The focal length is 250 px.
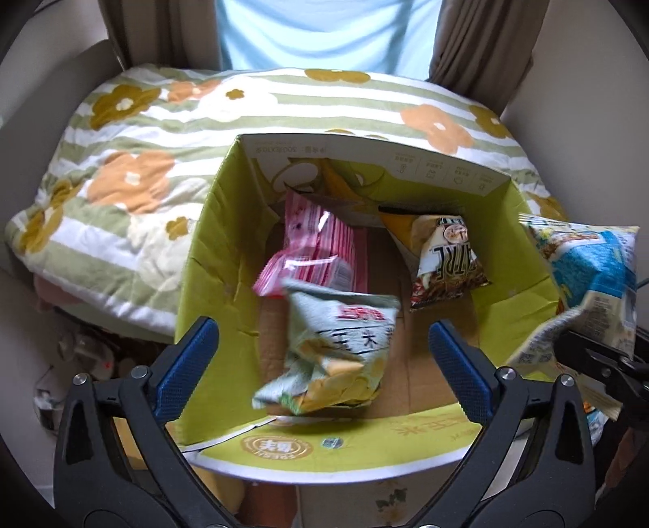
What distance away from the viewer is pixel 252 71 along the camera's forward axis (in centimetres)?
84.9

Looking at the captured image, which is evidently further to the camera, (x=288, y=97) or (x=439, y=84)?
(x=439, y=84)

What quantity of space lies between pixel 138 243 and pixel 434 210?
0.567m

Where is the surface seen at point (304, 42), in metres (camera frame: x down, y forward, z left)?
(-1.054, 0.959, 0.105)

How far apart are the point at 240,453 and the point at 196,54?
1.458 metres

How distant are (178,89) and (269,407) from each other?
1.117m

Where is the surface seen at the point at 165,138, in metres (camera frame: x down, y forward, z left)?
(-0.340, 0.604, 0.493)

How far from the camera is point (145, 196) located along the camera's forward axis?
495mm

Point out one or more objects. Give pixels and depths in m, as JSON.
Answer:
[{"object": "brown-and-cream bag", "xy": [446, 260], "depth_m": 0.218}, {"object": "pink snack bag", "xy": [321, 252], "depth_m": 0.204}, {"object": "green cardboard box", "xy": [211, 260], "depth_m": 0.164}, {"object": "floral striped quilt", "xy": [122, 171], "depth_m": 0.482}, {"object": "pale green bag", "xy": [341, 353], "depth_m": 0.159}]

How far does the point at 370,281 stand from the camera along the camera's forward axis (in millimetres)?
280

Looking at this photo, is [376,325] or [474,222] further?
[474,222]

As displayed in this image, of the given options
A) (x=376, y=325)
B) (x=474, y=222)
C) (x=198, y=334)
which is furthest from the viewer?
(x=474, y=222)

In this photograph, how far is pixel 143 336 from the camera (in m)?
0.483

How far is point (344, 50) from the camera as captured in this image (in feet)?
3.325

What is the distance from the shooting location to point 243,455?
0.101m

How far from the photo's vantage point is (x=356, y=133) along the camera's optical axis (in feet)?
2.261

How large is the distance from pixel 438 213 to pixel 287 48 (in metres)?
1.263

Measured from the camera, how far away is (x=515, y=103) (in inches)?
35.46
